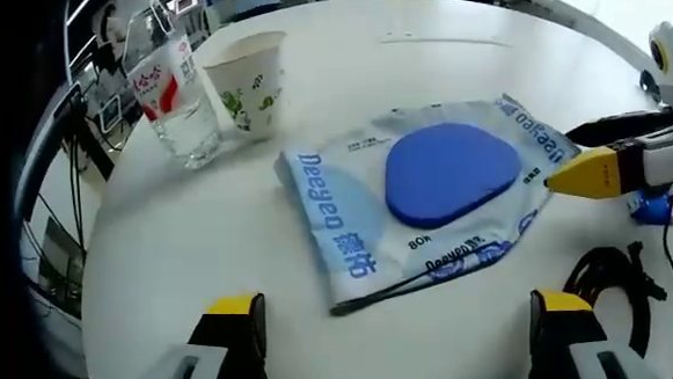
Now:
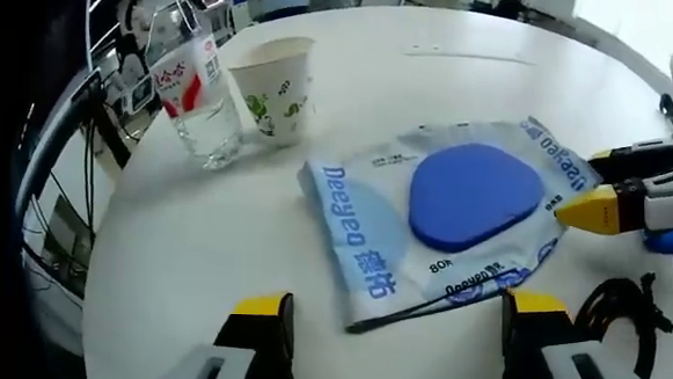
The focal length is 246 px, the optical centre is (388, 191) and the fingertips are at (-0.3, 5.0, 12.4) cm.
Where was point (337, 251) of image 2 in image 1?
[316, 235]
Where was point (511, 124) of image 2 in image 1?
[487, 103]
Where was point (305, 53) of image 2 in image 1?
[277, 47]
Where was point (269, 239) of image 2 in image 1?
[250, 231]
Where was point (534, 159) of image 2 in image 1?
[510, 134]
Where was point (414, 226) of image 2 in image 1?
[391, 206]
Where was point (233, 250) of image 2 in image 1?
[215, 246]
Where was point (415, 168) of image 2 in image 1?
[389, 150]
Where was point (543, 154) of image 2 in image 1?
[519, 129]
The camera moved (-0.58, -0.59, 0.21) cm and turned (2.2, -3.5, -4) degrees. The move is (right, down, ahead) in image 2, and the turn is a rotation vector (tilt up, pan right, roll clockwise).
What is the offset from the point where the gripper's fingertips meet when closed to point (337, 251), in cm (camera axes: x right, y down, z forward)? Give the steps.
In image 1: (316, 235)
Lens distortion: small
Without the rotation = (316, 235) rotated by (-2.2, 3.5, 4) degrees = (328, 239)
Parallax in y = 239 - 251 = -12 px
Pixels from centre = 239 - 191 = 48 px
Depth = (focal length * move down - pixels from centre * move ahead) / parallax = (246 * (-0.59) - 48 * 0.21) / (-12) = (-145.14 - 10.08) / (-12) = -155.22 / (-12) = 12.9 cm
Right of the camera: about -2.7 cm
Down from the camera: about 3.3 cm
From the fingertips = (right, down, depth) - fingertips = (-2.7, 3.3, 12.9) - (-0.3, 5.0, 12.4) = (-2.4, -1.7, 0.5) cm
Between the fingers? maybe
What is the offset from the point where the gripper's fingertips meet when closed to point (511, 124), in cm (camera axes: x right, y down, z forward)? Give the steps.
In image 1: (487, 103)
Lens distortion: too large to triangulate
Depth: about 20.9 cm
Right of the camera: about 11.8 cm
Down from the camera: about -6.4 cm
From the fingertips = (right, down, depth) - fingertips = (11.8, -6.4, 20.9) - (-0.3, 5.0, 12.4) = (12.1, -11.4, 8.5) cm
Between the fingers? no
